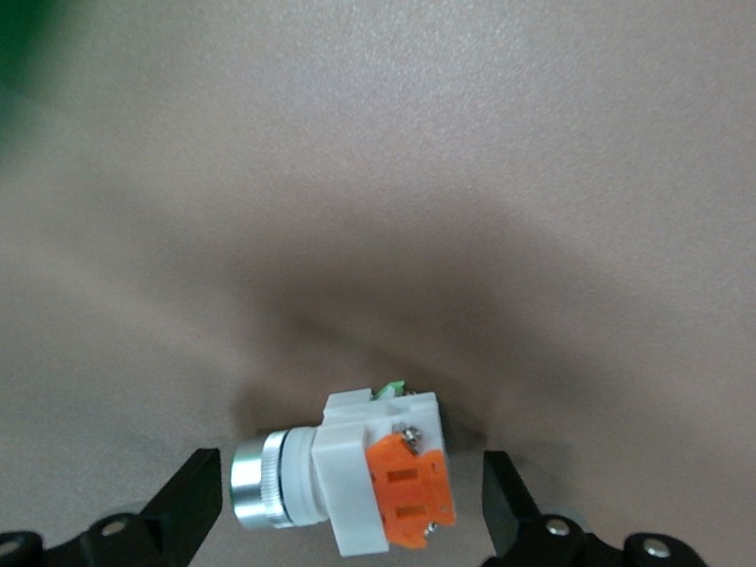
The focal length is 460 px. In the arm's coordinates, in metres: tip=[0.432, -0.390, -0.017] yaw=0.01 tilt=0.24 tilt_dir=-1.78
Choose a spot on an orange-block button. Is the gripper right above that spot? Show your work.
Orange-block button: at (410, 483)
Where the gripper would land: (352, 461)
Offset right in the picture ≈ 0.021 m
Offset up in the picture ≈ 0.019 m, after correcting for the viewing angle (in raw pixels, the point is below the landing spot)
Picture right, in the arm's axes = (cos(yaw), sin(yaw)) = (cos(0.01), sin(0.01)) = (1.000, 0.010)
Picture up, in the arm's axes = (-sin(yaw), cos(yaw)) = (-0.010, 1.000)
Move = offset right × picture right + offset up × picture up = 0.021 × (1.000, 0.010) + 0.019 × (-0.010, 1.000) = (0.021, 0.019) m
Target = tip + move = (0.432, -0.390) + (0.021, 0.019) = (0.453, -0.371) m
Length of the move = √(0.021² + 0.019²) = 0.028 m
Lined up (within 0.02 m)? 0.028 ≥ 0.02, so no
